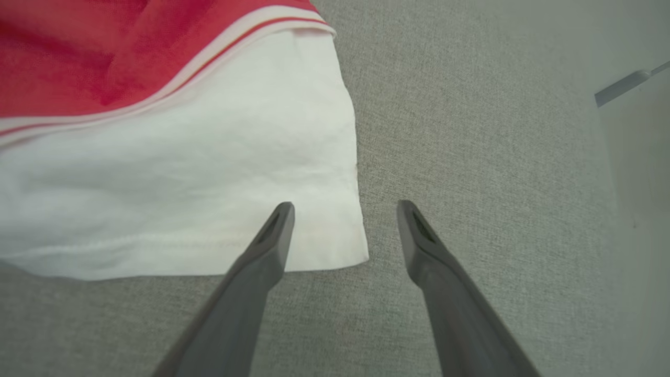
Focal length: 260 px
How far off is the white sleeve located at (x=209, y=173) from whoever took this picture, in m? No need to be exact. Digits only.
0.10
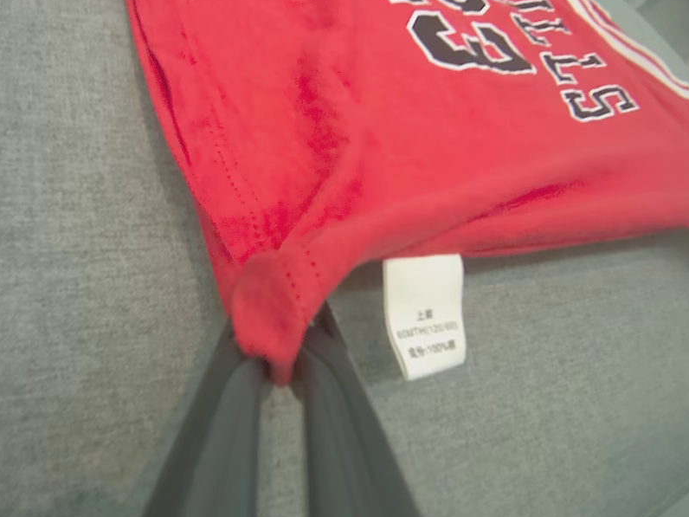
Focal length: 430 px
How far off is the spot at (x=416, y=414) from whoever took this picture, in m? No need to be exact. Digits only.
0.14
